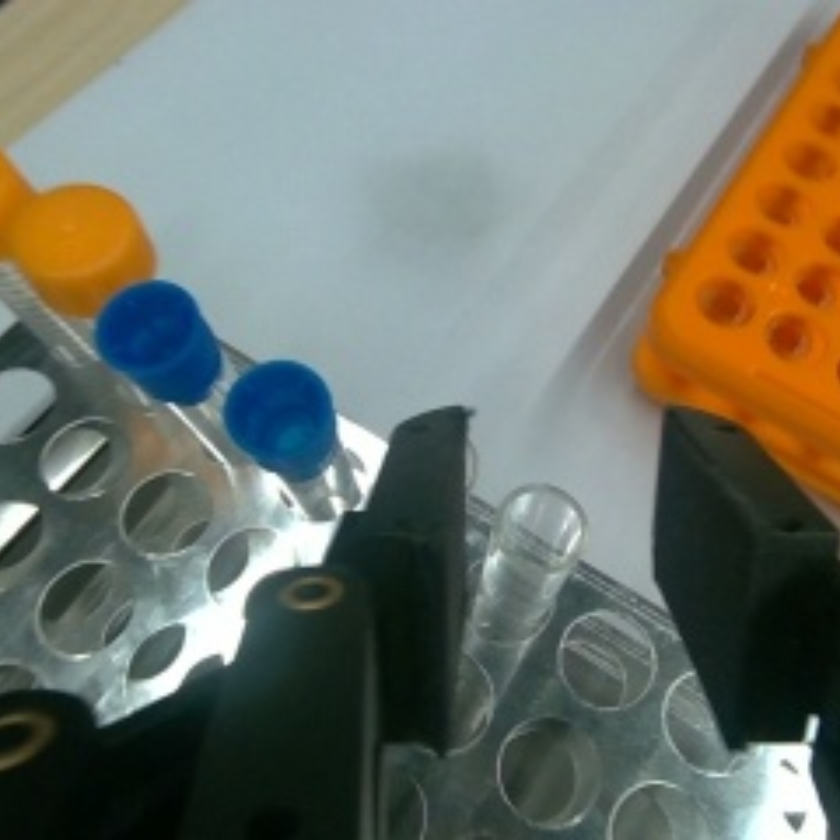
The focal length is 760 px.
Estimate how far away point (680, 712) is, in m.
0.148
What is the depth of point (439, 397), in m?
0.259
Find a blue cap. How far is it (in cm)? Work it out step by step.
Pixel: (155, 341)
Opposite edges: (110, 299), (216, 379)
Size in pixels = sqrt((216 - 110)**2 + (379 - 299)**2) = 133 px
Real size ~ 2.0 cm
Depth = focal length * real size / size in pixels = 760 * 2.0 / 133 = 11.4 cm
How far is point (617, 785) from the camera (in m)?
0.141
